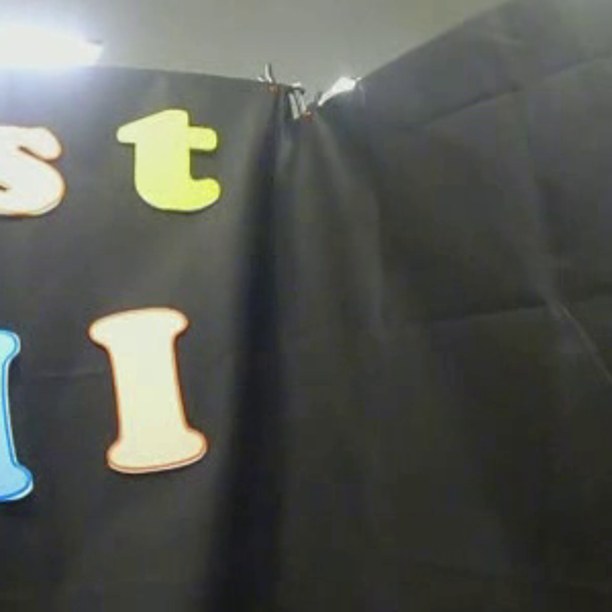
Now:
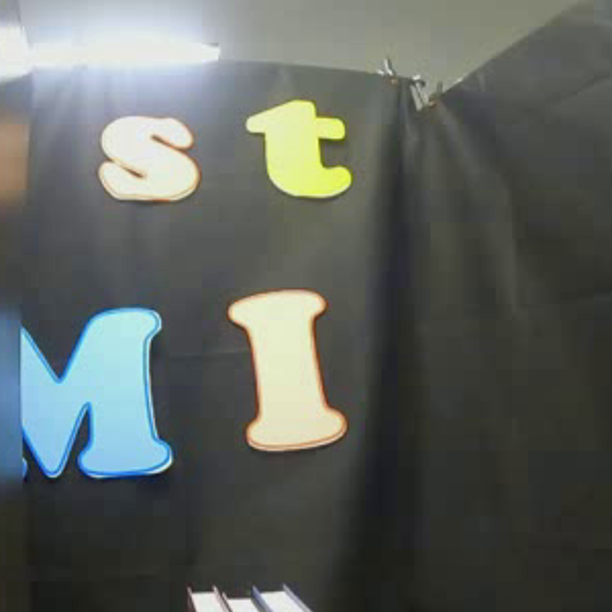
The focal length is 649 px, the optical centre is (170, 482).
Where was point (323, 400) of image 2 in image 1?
[184, 421]
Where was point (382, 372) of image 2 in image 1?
[245, 391]
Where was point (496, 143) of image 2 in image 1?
[371, 158]
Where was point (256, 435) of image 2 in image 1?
[116, 457]
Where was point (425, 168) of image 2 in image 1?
[296, 180]
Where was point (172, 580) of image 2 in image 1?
[37, 609]
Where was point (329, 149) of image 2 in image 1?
[199, 161]
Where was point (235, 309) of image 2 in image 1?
[96, 327]
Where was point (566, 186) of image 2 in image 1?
[440, 206]
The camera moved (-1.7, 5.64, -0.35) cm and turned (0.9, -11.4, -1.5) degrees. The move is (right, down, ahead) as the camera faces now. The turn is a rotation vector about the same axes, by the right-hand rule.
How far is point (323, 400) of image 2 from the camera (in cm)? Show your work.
In image 1: (184, 421)
Lens distortion: too large to triangulate
Depth by eye ≈ 103.4 cm
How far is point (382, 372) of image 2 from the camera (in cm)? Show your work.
In image 1: (245, 391)
Lens distortion: too large to triangulate
Depth by eye ≈ 103.8 cm
